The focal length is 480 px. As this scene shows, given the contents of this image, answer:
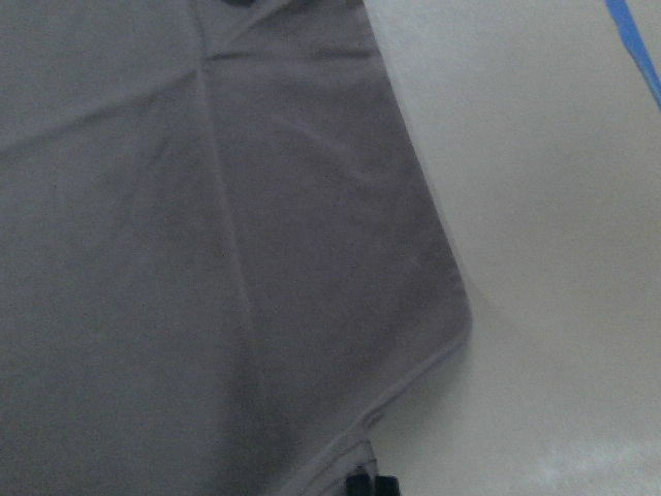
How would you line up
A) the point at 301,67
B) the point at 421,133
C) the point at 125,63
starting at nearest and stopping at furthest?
the point at 421,133
the point at 301,67
the point at 125,63

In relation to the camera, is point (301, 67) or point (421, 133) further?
point (301, 67)

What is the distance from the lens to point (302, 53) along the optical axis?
0.296 meters

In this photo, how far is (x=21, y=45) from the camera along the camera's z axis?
13.45 inches

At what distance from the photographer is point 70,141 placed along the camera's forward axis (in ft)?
1.069

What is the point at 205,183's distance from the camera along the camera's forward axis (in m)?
0.301

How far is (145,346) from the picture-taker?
0.293 m

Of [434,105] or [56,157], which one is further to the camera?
[56,157]

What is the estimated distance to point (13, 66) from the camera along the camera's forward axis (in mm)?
340

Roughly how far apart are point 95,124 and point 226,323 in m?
0.167

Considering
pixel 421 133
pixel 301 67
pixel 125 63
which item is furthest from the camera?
pixel 125 63

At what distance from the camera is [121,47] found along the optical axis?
0.324 meters

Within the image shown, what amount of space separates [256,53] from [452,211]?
157mm

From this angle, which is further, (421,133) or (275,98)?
(275,98)

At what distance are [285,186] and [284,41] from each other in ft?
0.300

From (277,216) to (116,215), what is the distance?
0.110m

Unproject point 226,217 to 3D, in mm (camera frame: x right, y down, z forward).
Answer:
(-65, -18, 294)

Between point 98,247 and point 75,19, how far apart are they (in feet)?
0.544

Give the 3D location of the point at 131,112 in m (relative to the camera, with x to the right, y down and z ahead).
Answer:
(-0.133, -0.090, 0.318)

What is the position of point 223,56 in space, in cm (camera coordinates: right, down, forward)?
(-6.9, -12.2, 30.5)

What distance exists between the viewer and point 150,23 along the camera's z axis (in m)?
0.322

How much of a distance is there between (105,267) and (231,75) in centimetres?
14.6

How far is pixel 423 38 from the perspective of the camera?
28.4 cm
